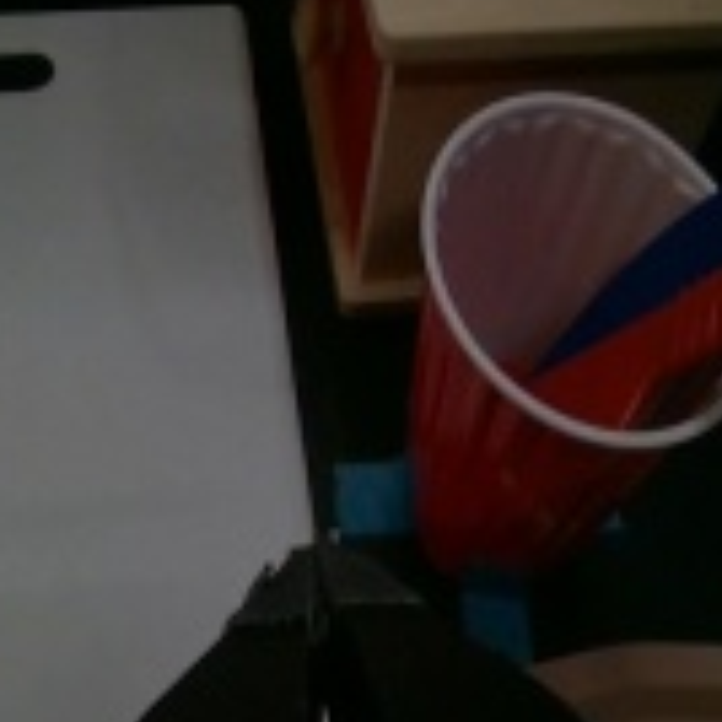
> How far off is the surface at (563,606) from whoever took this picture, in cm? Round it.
approximately 32 cm
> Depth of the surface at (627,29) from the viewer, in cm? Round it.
approximately 30 cm
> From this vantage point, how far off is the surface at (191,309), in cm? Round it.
approximately 35 cm
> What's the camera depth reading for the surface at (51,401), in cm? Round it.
approximately 32 cm
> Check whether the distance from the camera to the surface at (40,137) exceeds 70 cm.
no
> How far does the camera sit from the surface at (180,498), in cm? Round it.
approximately 31 cm
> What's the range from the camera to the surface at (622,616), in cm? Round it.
approximately 32 cm
